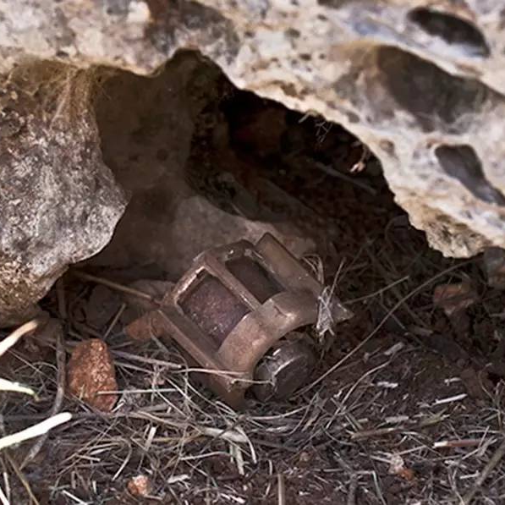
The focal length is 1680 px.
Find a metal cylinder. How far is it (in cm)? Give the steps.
Pixel: (283, 369)
Edge pixels: (258, 398), (306, 343)
Size in the image = √((306 − 258)² + (398 − 343)²) = 73 px
Real size ≈ 3.0 cm
Distance from the camera = focal length × real size / size in the image = 1680 × 3.0 / 73 = 69.0 cm
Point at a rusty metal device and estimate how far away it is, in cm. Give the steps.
Pixel: (242, 319)
Edge pixels: (132, 322), (350, 315)
Size in the image = √((350 − 132)² + (322 − 315)²) = 218 px
Real size ≈ 9.0 cm
Distance from the camera = focal length × real size / size in the image = 1680 × 9.0 / 218 = 69.4 cm
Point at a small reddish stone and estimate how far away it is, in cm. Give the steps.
Pixel: (92, 375)
Edge pixels: (85, 342), (101, 409)
Size in the image = √((101 − 85)² + (409 − 342)²) = 69 px
Real size ≈ 2.9 cm
Distance from the camera = focal length × real size / size in the image = 1680 × 2.9 / 69 = 70.6 cm
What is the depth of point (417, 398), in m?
0.692
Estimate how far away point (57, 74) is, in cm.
64.9
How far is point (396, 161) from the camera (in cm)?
57.5
